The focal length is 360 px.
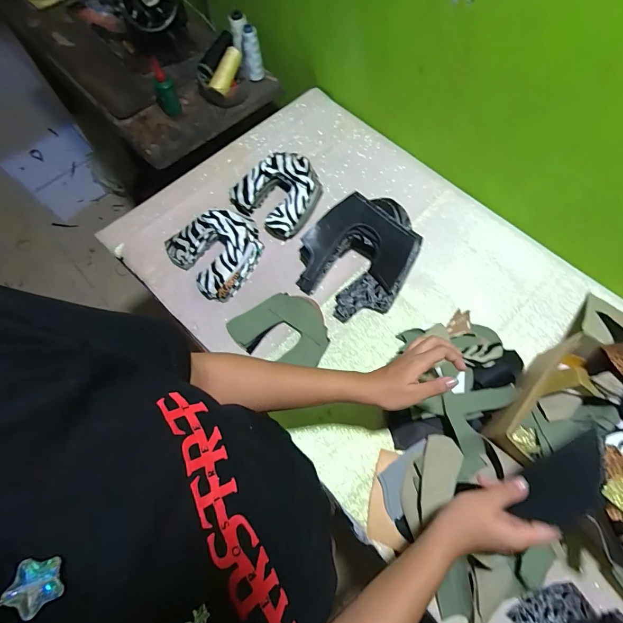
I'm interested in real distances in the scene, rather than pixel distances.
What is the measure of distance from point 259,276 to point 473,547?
1.718 ft

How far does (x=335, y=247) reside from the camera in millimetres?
666

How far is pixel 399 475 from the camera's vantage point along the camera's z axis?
53.3 cm

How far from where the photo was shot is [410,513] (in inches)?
20.32

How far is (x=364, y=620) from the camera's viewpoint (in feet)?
1.116

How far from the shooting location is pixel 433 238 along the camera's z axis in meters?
0.720

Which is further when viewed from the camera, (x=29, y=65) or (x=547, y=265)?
(x=29, y=65)

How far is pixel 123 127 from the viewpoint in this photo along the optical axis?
0.840m

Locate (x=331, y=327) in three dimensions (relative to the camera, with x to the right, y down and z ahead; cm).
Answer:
(3.6, 2.9, 64.8)

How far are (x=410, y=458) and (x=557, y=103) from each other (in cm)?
58.1

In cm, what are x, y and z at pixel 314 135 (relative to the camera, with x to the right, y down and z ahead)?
(0.7, -41.0, 84.1)

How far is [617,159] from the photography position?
0.540 metres

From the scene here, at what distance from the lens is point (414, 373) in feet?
1.426

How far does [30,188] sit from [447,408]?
80.62 inches

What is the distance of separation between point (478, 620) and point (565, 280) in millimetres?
556

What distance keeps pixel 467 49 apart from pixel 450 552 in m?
0.699

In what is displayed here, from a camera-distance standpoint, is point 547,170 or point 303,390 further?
point 547,170

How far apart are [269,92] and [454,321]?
71.1cm

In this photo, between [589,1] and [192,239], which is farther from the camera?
[192,239]

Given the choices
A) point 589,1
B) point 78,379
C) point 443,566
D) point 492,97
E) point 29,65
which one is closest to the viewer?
point 78,379

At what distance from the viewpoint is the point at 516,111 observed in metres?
0.595

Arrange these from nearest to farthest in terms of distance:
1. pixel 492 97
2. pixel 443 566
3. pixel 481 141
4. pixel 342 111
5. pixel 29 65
1. pixel 443 566
2. pixel 492 97
3. pixel 481 141
4. pixel 342 111
5. pixel 29 65

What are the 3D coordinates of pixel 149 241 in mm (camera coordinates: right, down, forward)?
(-320, -137, 714)
